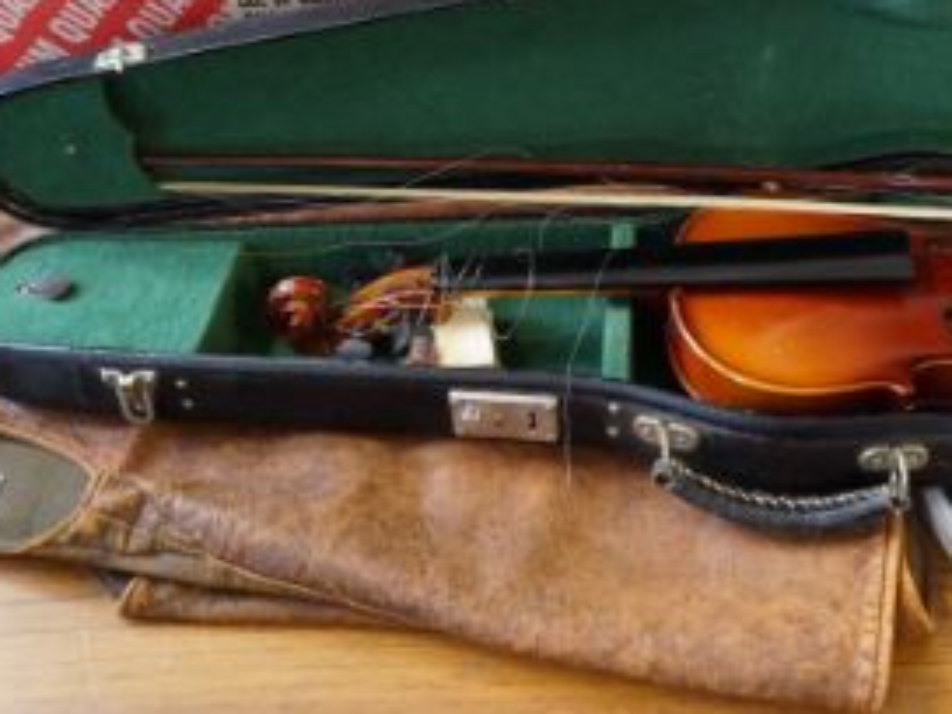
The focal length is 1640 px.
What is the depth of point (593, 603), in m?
0.876
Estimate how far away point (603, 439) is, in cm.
92.1
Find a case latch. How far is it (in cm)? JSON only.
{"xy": [505, 414], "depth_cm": 91.4}
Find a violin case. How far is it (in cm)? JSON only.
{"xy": [652, 71], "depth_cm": 97.6}
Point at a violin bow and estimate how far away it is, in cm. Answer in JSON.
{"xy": [775, 187], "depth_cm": 98.3}
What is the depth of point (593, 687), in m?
0.875
